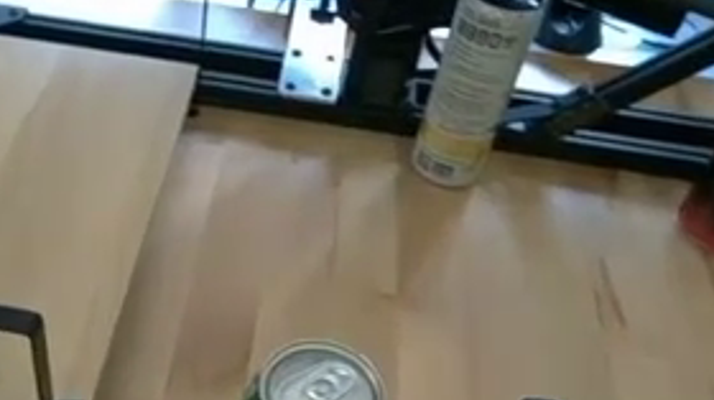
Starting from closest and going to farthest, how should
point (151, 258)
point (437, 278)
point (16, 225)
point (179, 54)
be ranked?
point (16, 225) < point (151, 258) < point (437, 278) < point (179, 54)

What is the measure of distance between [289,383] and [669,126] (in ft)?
1.79

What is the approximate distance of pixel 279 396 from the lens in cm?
34.3

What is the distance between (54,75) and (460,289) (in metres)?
0.35

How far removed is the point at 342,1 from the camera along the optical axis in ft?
2.27

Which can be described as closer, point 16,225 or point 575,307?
point 16,225

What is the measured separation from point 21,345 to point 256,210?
0.23 metres

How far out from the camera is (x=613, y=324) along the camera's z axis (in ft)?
1.97

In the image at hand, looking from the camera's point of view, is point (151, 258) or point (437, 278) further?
point (437, 278)

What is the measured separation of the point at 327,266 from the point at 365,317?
0.05m

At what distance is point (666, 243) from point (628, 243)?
0.03 metres

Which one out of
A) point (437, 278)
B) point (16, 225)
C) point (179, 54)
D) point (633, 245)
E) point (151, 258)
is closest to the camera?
point (16, 225)

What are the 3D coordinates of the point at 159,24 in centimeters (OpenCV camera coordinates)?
(-18.8, -16.4, 77.5)

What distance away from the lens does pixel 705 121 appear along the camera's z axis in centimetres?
81.2

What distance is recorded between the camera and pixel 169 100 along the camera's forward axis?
2.056ft

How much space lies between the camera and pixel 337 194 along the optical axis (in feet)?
2.14

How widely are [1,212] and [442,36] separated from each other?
41.6 cm

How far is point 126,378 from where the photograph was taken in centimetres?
47.8

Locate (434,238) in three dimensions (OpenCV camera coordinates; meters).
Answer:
(0.055, 0.030, 0.636)

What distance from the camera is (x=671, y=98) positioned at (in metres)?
0.85

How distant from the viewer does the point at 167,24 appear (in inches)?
30.60

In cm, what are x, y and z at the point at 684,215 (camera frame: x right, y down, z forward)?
(25.3, 1.5, 70.4)
